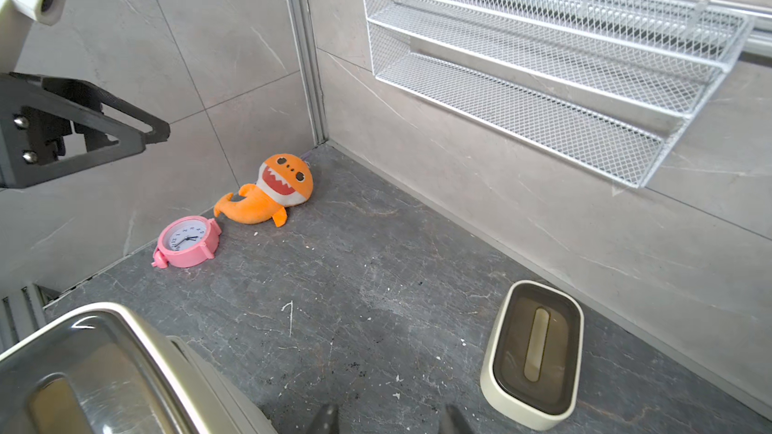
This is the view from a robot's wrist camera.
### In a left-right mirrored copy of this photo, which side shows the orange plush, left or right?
Right

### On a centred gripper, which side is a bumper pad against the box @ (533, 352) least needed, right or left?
Left

